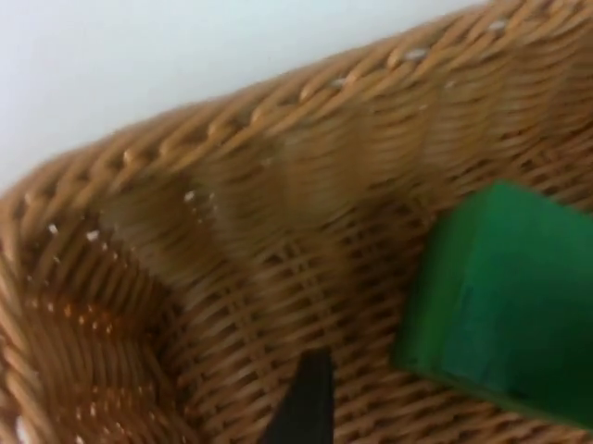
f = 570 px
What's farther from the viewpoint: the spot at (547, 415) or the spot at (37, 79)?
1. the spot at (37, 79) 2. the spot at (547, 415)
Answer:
1
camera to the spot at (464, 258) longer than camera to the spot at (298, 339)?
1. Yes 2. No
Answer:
2
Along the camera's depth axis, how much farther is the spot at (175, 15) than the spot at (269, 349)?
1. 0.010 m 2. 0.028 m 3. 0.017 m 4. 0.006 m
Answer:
2
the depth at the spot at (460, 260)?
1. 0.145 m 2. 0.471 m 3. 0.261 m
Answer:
1
